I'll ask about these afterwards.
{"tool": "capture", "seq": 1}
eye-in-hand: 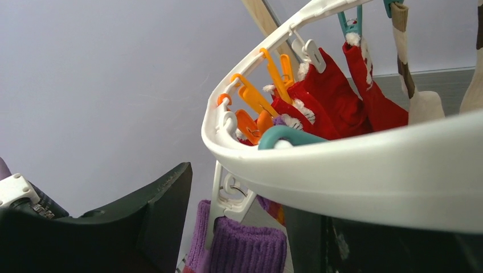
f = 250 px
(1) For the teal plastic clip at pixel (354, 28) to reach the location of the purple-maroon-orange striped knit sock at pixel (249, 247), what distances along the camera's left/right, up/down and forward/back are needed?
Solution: left by 121 millimeters, then down by 171 millimeters, then back by 152 millimeters
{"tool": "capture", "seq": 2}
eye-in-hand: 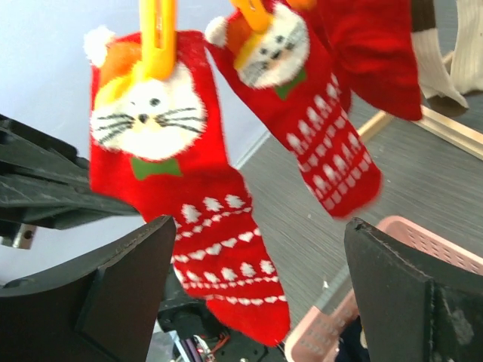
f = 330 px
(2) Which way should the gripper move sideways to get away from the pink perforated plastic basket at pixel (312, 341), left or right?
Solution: left
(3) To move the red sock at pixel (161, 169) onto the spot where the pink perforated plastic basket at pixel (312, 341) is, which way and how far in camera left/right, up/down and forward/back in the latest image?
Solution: right by 113 millimeters, then down by 193 millimeters, then forward by 211 millimeters
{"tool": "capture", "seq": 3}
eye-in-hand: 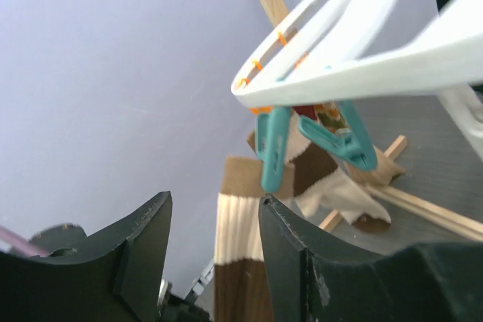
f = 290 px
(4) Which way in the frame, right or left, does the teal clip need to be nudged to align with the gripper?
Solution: left
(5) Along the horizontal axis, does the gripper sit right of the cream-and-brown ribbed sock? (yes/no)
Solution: no
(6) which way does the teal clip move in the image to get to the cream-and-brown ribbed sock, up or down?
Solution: down
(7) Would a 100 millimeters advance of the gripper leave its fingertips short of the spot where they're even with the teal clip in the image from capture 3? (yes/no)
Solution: no
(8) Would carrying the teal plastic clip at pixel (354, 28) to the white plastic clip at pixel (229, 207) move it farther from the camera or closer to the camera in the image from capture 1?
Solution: closer
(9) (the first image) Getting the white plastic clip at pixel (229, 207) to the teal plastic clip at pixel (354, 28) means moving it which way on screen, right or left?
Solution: right
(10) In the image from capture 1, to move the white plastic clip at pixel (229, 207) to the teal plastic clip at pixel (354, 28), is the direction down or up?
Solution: up
